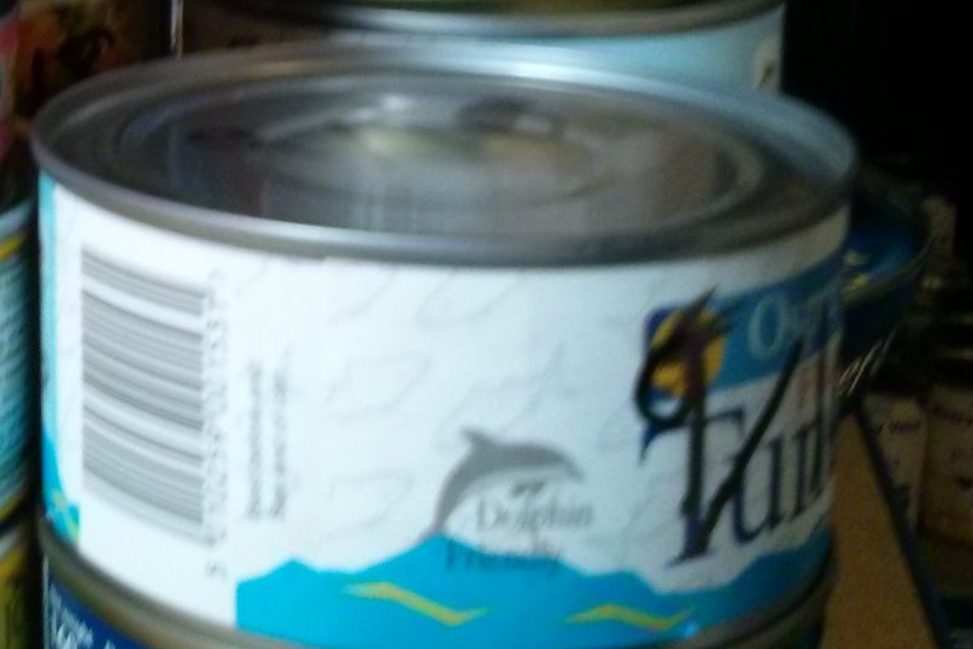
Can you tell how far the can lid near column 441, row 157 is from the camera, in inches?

It's roughly 13.6 in from the lens.

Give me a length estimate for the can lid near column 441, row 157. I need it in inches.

About 3.7 in.

